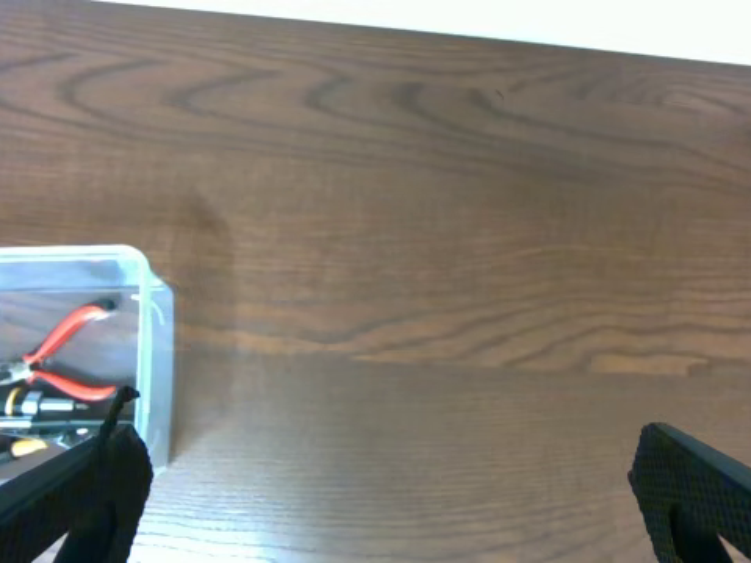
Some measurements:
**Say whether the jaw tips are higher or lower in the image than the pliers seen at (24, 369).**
lower

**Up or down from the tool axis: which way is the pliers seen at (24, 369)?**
down

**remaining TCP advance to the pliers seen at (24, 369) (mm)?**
277

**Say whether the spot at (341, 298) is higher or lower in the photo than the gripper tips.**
higher

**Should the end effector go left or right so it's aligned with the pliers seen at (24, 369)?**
left

